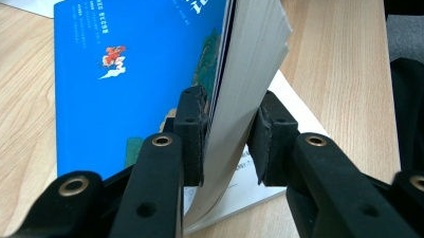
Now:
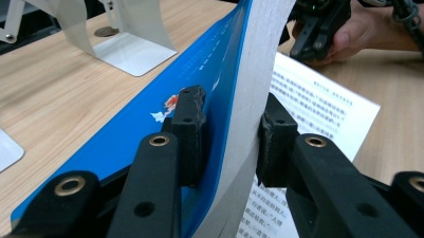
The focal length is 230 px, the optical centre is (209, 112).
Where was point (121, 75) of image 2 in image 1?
[33, 19]
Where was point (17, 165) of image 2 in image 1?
out of view
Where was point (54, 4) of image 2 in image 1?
out of view
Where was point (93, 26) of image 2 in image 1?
out of view
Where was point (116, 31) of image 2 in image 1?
out of view
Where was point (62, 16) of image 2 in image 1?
out of view
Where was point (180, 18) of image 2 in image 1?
out of view
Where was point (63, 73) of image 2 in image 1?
out of view
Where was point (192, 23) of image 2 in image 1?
out of view
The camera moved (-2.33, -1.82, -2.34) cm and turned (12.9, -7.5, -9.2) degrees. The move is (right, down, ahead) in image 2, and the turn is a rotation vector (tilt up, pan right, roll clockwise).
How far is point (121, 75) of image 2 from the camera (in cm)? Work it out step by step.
In image 1: (33, 19)
Lens distortion: small
Corrected for the turn = (33, 19) rotated by (-12.9, 7.5, 9.2) degrees = (97, 59)
Parallax in x = 97 − 121 = -24 px
Pixels from centre = 97 − 209 = -112 px
Depth = (focal length × move right − pixels from centre × move ahead) ÷ parallax = (230 × (-2.33) − (-112) × (-2.34)) ÷ (-24) = (-535.9 − 262.08) ÷ (-24) = -797.98 ÷ (-24) = 33.2 cm
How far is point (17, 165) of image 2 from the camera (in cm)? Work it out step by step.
In image 1: out of view, so can't triangulate
Depth ≈ 22.0 cm
